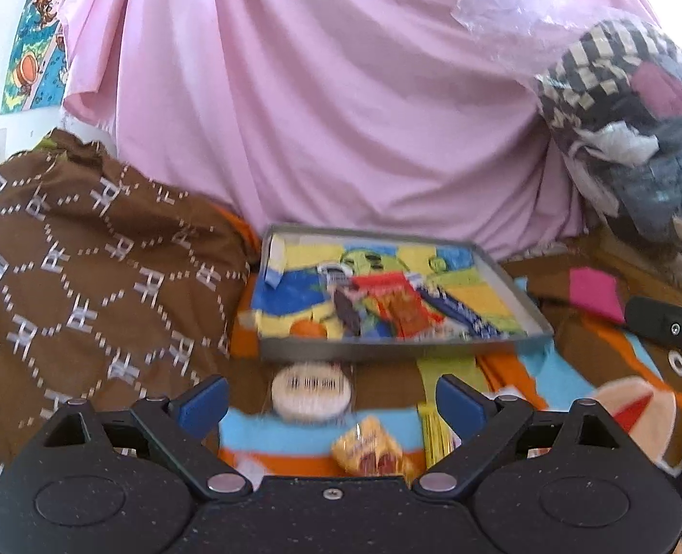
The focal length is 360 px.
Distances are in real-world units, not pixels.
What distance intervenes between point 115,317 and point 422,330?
1.048ft

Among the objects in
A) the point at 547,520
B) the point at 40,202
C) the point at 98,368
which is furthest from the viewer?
the point at 40,202

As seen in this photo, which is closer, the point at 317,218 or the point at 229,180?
the point at 229,180

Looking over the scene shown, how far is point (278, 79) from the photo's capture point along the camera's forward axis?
19.39 inches

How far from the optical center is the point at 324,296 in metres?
0.45

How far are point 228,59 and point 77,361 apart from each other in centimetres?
46.9

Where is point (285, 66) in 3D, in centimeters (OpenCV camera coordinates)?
(-8.4, -32.9, 48.8)

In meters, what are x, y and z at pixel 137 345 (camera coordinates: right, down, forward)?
(-0.179, 0.059, 0.276)

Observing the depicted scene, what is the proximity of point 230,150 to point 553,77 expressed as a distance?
0.50 metres

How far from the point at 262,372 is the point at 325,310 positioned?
0.11m

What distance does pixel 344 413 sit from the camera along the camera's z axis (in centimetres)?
31.2

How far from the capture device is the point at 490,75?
0.54 m

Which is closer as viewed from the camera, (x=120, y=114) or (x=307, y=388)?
(x=307, y=388)

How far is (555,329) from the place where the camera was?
42.2 cm

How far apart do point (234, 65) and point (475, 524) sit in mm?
591

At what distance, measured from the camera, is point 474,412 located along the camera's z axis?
106 millimetres

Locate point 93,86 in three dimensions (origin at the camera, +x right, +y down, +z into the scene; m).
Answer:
(-0.395, -0.315, 0.420)

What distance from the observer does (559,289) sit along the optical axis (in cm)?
43.1

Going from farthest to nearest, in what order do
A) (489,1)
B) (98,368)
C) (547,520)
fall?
(489,1)
(98,368)
(547,520)

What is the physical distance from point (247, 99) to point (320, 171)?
16.2 cm

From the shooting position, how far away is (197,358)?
0.31 metres

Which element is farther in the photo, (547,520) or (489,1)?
(489,1)

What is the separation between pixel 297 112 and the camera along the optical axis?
510 millimetres
